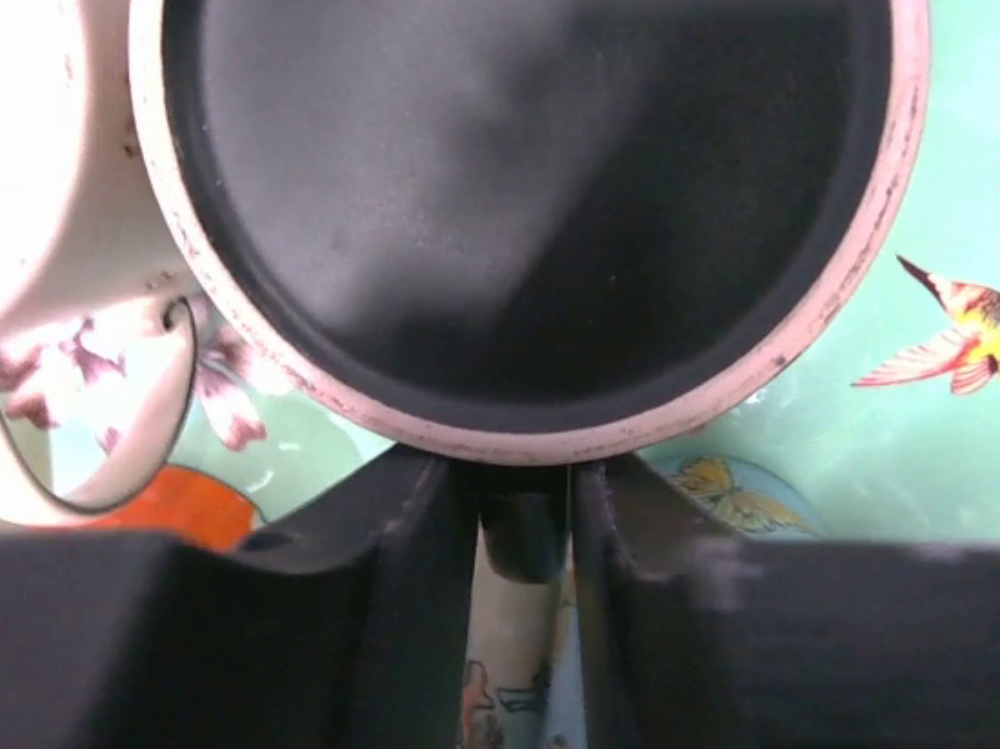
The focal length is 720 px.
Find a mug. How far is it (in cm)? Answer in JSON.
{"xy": [528, 175], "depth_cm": 9.5}
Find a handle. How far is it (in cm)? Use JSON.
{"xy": [19, 499], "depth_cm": 14.4}
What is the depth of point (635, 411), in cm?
9.8
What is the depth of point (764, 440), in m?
0.215
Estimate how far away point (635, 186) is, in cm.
9.3
